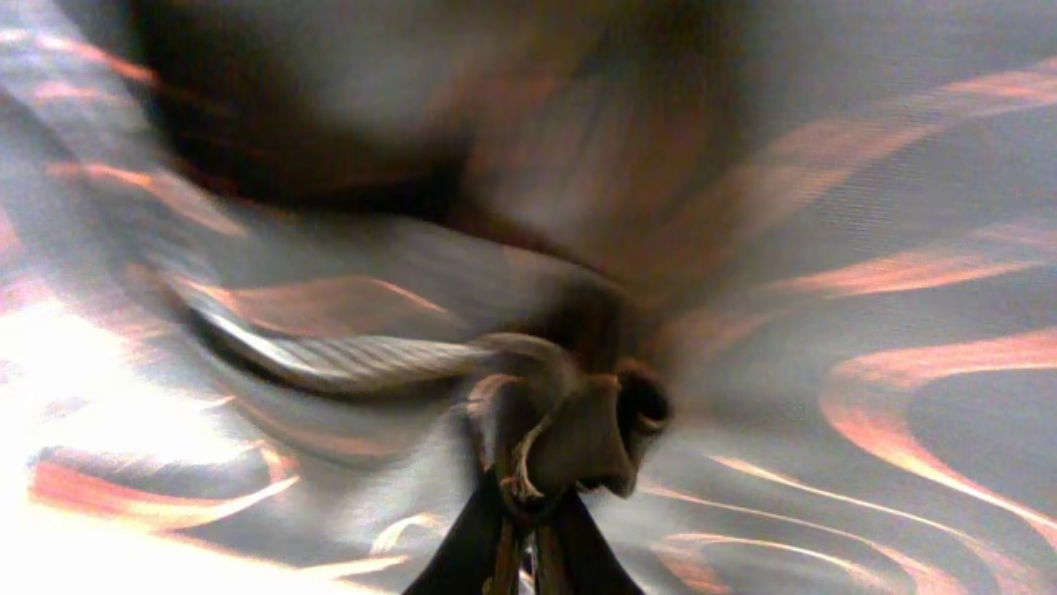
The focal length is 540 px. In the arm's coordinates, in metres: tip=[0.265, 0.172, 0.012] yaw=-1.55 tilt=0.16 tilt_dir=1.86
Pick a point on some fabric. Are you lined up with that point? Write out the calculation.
Fabric: pixel (892, 248)
Where the gripper would land: (537, 422)
Gap right in the image ≈ 0.057 m
Gap up in the image ≈ 0.042 m
Image right, in the arm's axes = (cos(yaw), sin(yaw)) = (cos(-1.55), sin(-1.55)) = (0.021, -1.000)
Image up, in the arm's axes = (-sin(yaw), cos(yaw)) = (1.000, 0.021)
Move = gap right · image right + gap up · image up = 0.057 · (0.021, -1.000) + 0.042 · (1.000, 0.021) = (0.043, -0.056) m
Target = tip + move = (0.265, 0.172) + (0.043, -0.056) = (0.308, 0.116) m
Length of the move = √(0.043² + (-0.056)²) = 0.071 m
Lined up (within 0.02 m)? 0.071 ≥ 0.02, so no
